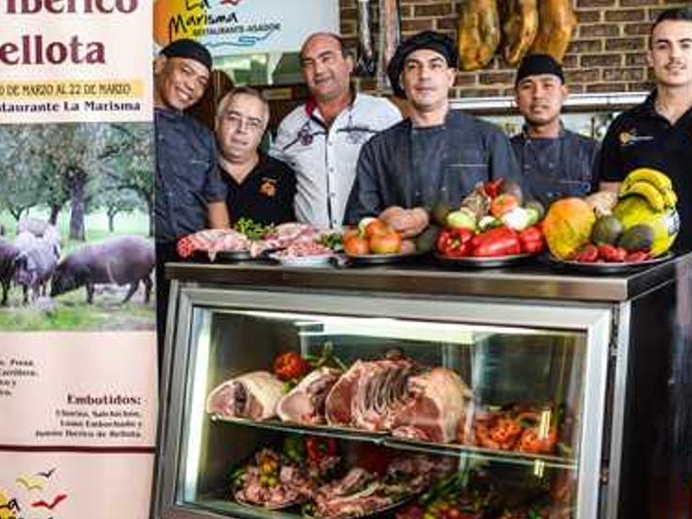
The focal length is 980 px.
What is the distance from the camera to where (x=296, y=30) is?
537cm

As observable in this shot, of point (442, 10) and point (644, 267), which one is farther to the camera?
point (442, 10)

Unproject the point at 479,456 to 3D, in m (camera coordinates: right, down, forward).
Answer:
(0.32, 0.48, 2.35)

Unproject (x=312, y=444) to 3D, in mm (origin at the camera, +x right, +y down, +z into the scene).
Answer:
(-91, 516, 2734)

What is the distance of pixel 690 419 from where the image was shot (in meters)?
2.63

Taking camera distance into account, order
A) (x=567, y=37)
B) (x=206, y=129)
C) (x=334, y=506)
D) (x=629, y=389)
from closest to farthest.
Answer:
(x=629, y=389) < (x=334, y=506) < (x=206, y=129) < (x=567, y=37)

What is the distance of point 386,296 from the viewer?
2.27 m

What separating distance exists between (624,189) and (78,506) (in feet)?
6.00

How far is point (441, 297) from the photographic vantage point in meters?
2.18

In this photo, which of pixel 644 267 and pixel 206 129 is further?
pixel 206 129

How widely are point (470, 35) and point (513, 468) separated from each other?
3293 millimetres

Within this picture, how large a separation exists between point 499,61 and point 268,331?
3.17 meters

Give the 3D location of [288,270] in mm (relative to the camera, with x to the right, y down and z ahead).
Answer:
(-140, 27, 2397)

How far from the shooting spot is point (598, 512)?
1970 mm

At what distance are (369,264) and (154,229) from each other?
2.77 ft

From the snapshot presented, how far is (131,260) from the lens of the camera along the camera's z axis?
2.93 m

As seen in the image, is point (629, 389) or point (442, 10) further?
point (442, 10)

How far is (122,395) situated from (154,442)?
18cm

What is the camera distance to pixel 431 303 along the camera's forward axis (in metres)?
2.19

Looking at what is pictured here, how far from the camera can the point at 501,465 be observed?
8.14ft

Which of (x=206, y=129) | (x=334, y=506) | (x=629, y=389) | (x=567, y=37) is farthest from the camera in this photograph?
(x=567, y=37)

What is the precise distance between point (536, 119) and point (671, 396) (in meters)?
1.73

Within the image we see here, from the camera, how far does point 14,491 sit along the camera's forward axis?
298cm
